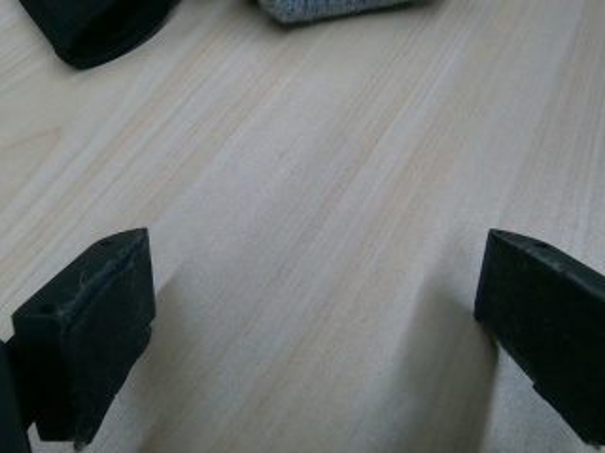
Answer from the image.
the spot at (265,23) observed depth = 6.1 inches
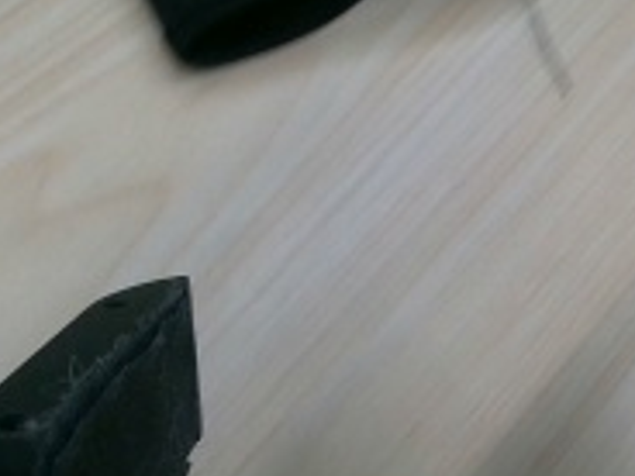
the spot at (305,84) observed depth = 6.1 inches
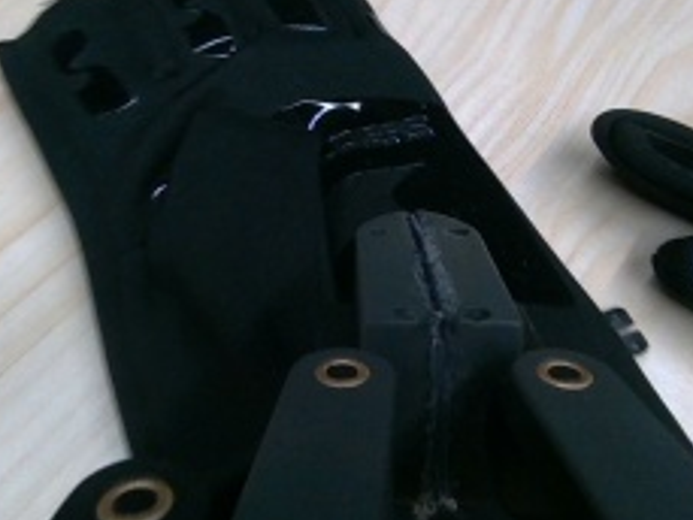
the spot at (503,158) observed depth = 6.7 inches
